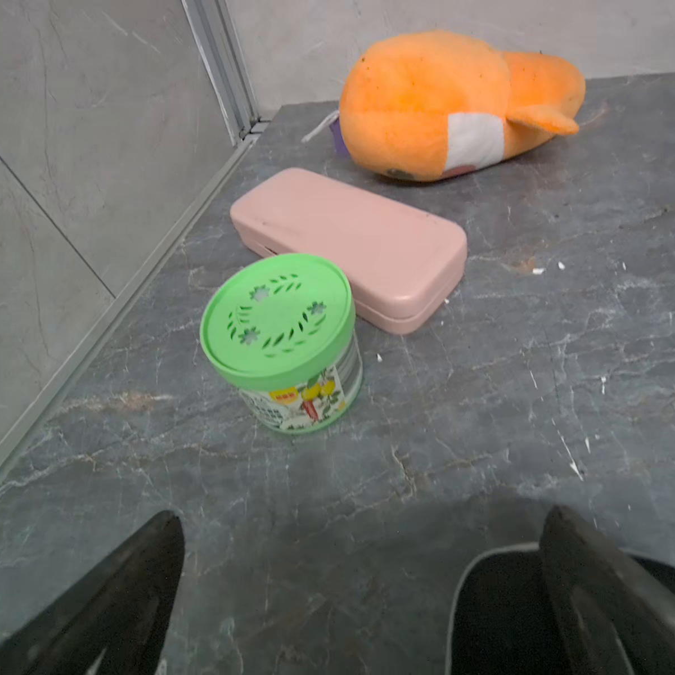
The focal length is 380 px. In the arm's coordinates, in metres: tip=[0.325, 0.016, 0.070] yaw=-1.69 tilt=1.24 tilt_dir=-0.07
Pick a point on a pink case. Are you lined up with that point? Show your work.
Pink case: at (398, 249)
Going straight down, the gripper lands at: (386, 592)
Error right in the image: about 0.017 m
Error up in the image: about 0.152 m
Image right, in the arm's axes = (cos(yaw), sin(yaw)) = (cos(-1.69), sin(-1.69)) = (-0.119, -0.993)
Image up, in the arm's axes = (-sin(yaw), cos(yaw)) = (0.993, -0.119)
Move = error right * image right + error up * image up = 0.017 * (-0.119, -0.993) + 0.152 * (0.993, -0.119) = (0.149, -0.035) m
Target = tip + move = (0.325, 0.016) + (0.149, -0.035) = (0.474, -0.019) m
Distance to move = sqrt(0.149^2 + (-0.035)^2) = 0.153 m
Lined up (within 0.02 m)? 0.153 >= 0.02, so no
